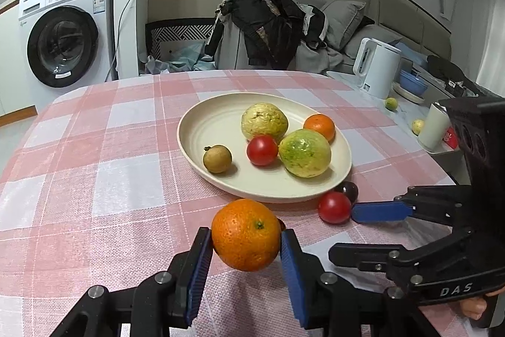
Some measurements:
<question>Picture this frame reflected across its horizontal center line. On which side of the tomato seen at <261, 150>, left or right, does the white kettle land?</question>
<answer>right</answer>
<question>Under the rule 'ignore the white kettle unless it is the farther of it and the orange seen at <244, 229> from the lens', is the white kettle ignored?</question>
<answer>no</answer>
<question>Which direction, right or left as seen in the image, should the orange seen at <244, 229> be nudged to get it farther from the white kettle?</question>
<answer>left</answer>
